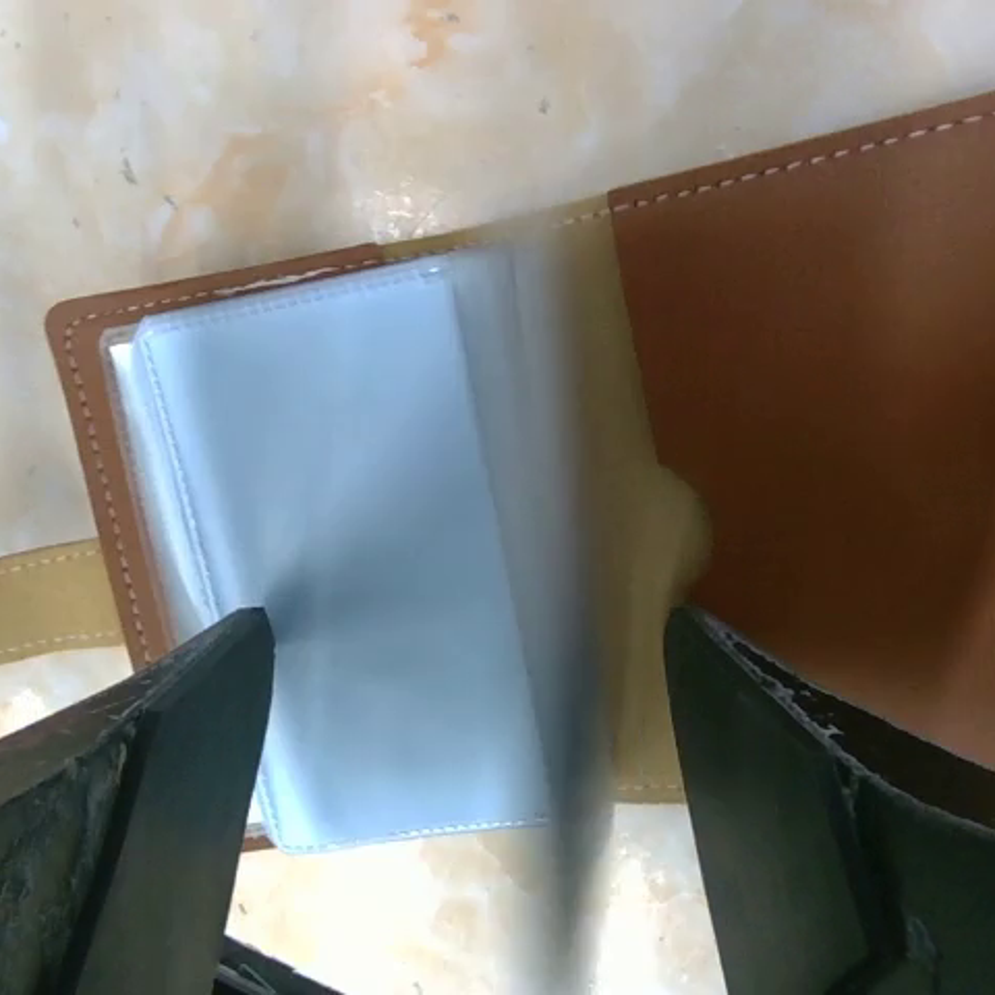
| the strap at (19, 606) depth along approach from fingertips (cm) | 0.8 |
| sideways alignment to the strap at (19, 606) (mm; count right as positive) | -80 |
